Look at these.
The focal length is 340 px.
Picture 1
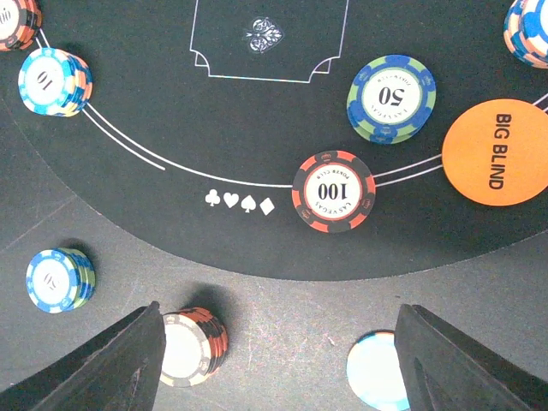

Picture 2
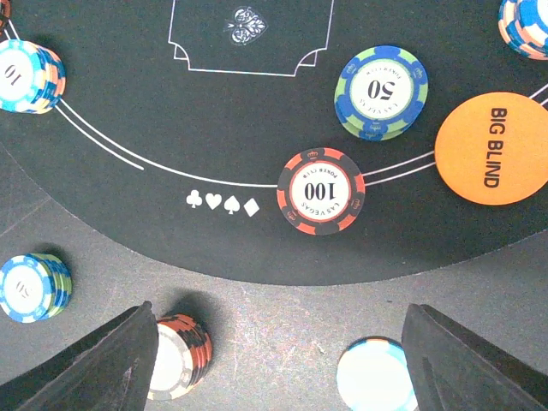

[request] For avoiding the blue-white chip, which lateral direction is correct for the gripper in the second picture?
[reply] Left
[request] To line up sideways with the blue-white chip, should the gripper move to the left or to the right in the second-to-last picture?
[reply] Left
